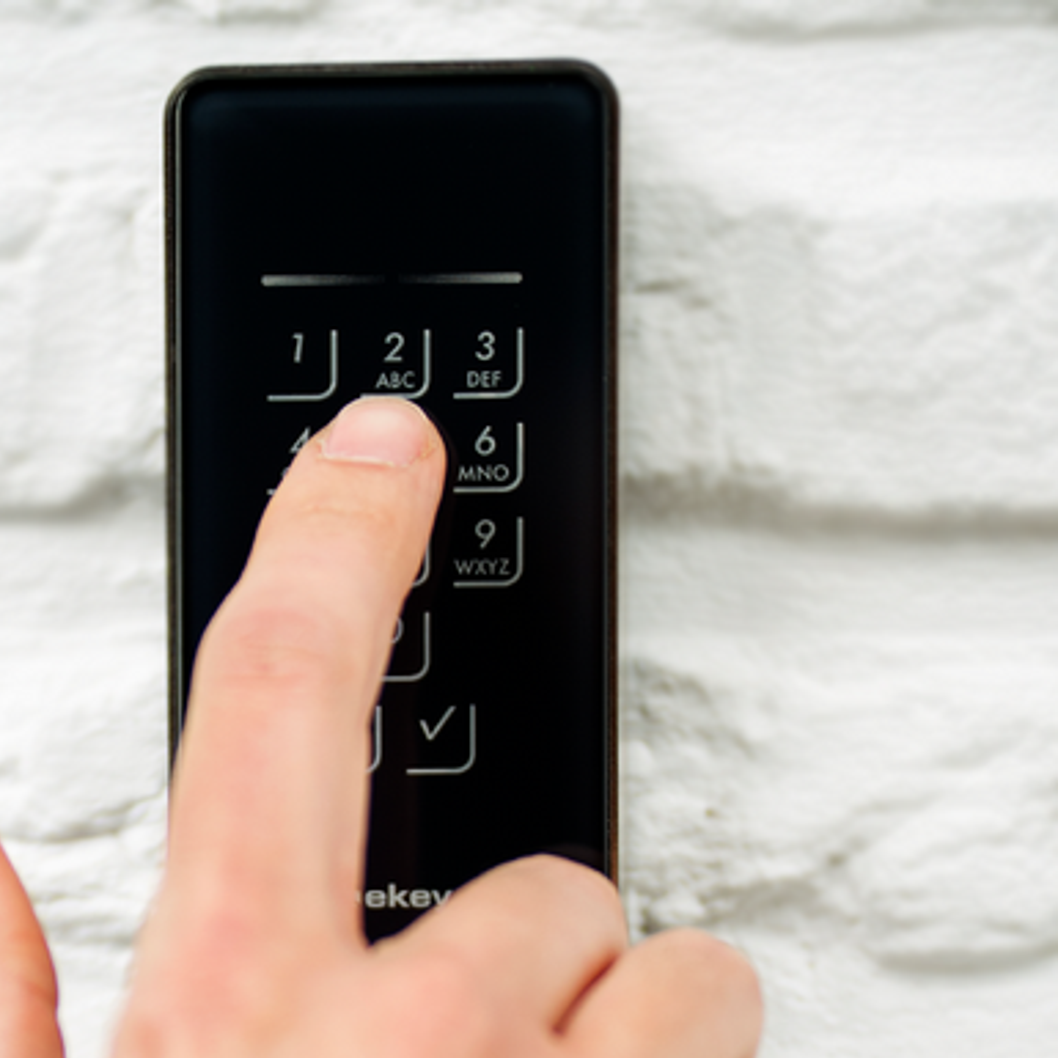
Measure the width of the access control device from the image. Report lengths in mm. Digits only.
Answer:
60
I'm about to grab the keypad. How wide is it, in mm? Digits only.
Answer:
34
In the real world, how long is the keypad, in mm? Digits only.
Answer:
67
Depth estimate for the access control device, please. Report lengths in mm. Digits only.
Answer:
236
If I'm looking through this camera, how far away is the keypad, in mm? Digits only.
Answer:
236
